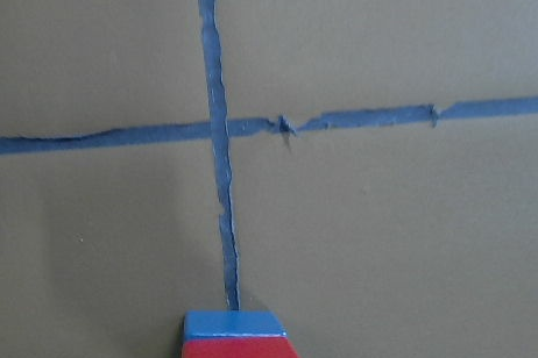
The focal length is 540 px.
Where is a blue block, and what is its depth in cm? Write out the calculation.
Pixel: (200, 323)
Opposite edges: (184, 326), (282, 326)
Size in the image = 282 - 184 = 98 px
True size ≈ 4.9 cm
Depth = focal length × true size / size in the image = 540 × 4.9 / 98 = 27.0 cm
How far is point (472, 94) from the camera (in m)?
0.318
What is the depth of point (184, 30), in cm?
30.0
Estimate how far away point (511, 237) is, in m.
0.321
